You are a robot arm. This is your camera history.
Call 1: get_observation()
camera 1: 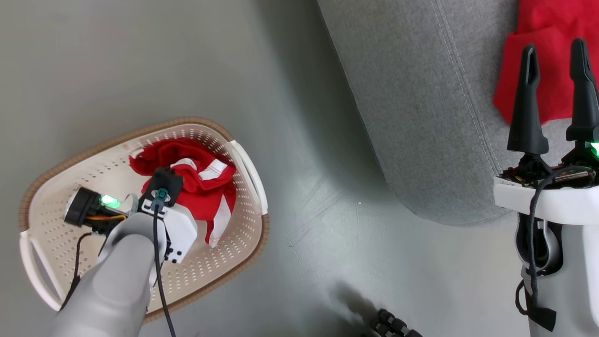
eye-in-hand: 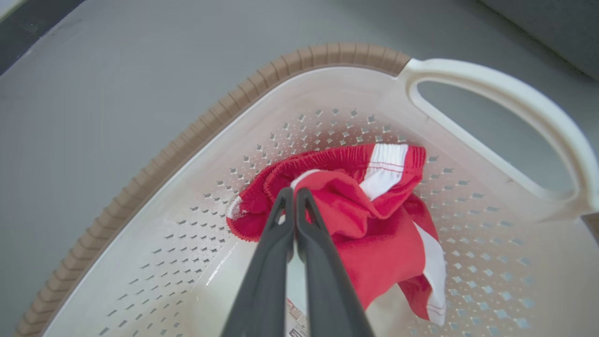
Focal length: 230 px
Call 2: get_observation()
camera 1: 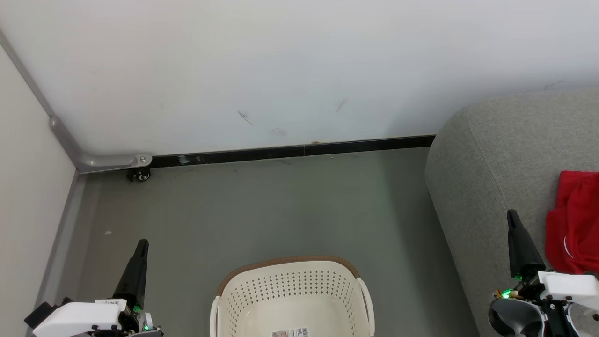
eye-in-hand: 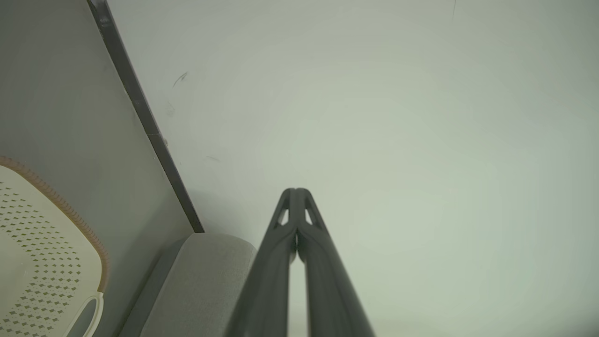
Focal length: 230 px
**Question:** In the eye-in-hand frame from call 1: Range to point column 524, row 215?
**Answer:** about 12.4 cm

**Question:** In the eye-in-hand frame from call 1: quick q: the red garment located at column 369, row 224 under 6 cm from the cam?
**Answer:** no

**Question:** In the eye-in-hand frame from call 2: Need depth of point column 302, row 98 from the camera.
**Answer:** about 41.4 cm

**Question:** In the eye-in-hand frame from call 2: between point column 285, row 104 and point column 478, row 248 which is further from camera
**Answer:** point column 478, row 248

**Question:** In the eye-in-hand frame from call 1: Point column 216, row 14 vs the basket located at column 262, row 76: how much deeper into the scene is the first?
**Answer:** about 20.6 cm

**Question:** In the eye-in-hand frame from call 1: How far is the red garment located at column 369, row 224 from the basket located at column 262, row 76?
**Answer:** about 11.1 cm

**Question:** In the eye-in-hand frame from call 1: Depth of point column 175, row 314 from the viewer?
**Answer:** about 22.8 cm

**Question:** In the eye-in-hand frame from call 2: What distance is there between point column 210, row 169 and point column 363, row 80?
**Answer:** about 38.6 cm

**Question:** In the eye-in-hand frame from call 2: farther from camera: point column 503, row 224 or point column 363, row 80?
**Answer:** point column 503, row 224

